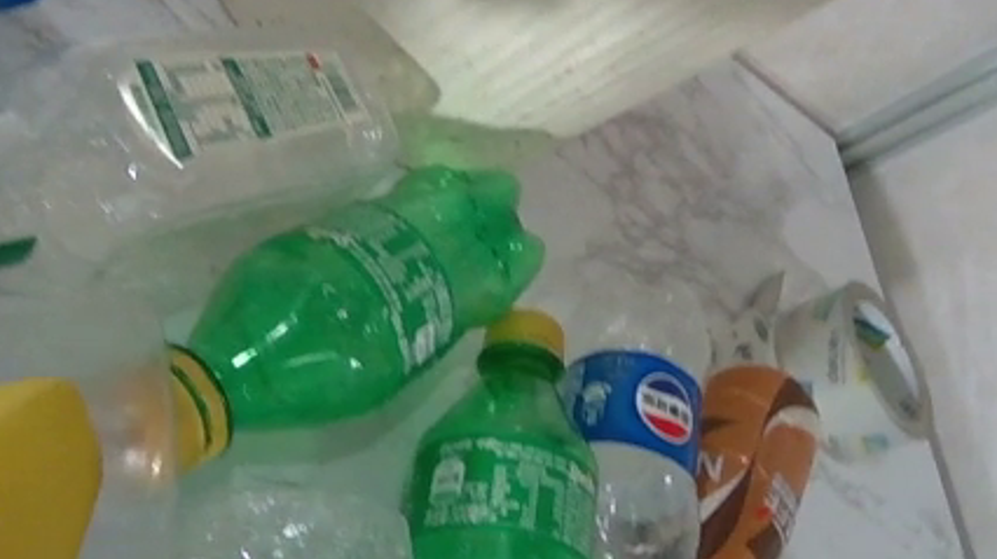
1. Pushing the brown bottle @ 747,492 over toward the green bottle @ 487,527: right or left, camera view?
Left.
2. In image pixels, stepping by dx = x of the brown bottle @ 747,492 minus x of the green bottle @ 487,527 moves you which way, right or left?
Right.
